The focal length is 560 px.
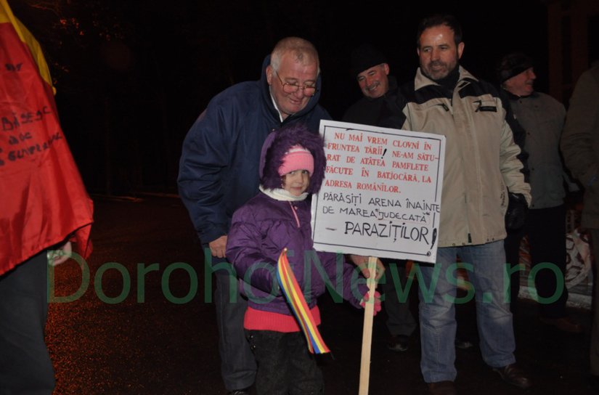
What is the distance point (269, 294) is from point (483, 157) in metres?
1.67

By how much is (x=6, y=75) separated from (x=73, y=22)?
11.5m

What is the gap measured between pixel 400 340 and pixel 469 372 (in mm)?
685

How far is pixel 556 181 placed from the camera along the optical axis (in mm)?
4797

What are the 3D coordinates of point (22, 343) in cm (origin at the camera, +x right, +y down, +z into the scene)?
(-121, 64, 247)

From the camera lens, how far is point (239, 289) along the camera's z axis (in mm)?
3455

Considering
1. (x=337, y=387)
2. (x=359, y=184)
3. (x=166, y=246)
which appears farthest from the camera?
(x=166, y=246)

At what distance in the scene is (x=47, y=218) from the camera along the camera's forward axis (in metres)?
2.34

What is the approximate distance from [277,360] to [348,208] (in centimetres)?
93

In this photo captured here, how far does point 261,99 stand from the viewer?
3551mm

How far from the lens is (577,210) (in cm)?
684

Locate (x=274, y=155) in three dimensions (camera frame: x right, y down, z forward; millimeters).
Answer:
(-137, -231, 3125)

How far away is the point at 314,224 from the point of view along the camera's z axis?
3.18 meters

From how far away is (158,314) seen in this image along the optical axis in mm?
5828

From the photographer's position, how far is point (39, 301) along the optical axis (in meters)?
2.54

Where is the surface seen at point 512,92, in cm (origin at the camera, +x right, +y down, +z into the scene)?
(183, -90, 484)

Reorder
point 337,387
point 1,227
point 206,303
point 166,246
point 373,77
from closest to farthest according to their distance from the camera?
point 1,227 → point 337,387 → point 373,77 → point 206,303 → point 166,246

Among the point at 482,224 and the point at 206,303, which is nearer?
the point at 482,224

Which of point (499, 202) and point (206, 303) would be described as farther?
point (206, 303)

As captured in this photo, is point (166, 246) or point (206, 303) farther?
point (166, 246)

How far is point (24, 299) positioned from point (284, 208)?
1.37 meters

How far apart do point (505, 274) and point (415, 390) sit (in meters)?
1.02

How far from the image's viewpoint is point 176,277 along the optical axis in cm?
757
